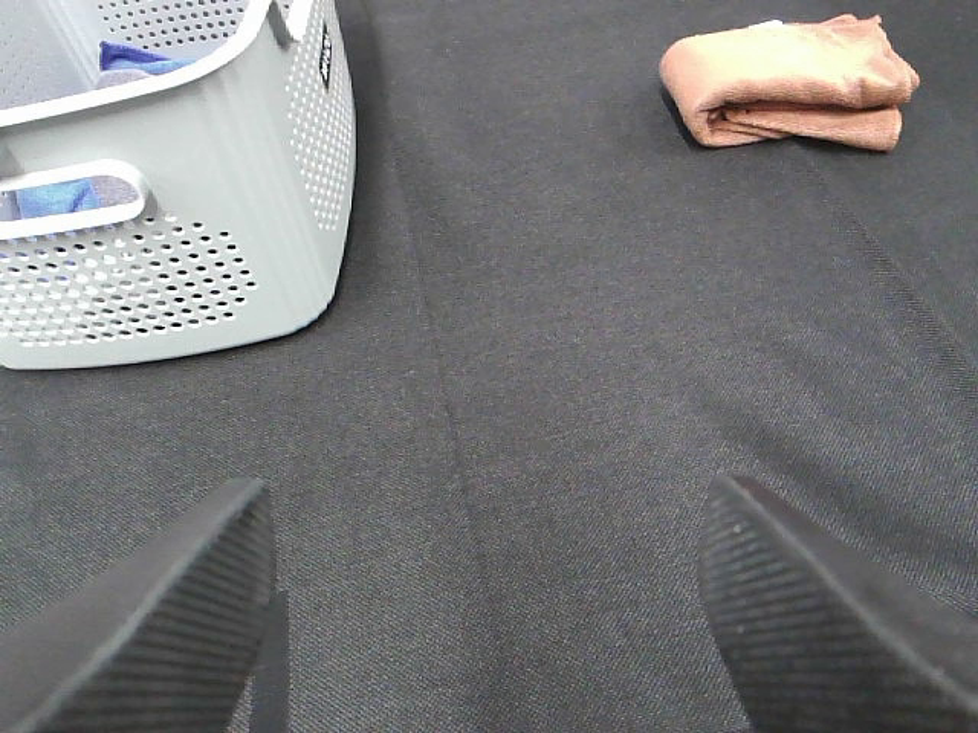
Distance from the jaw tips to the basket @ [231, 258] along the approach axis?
0.309 meters

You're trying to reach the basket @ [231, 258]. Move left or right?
left

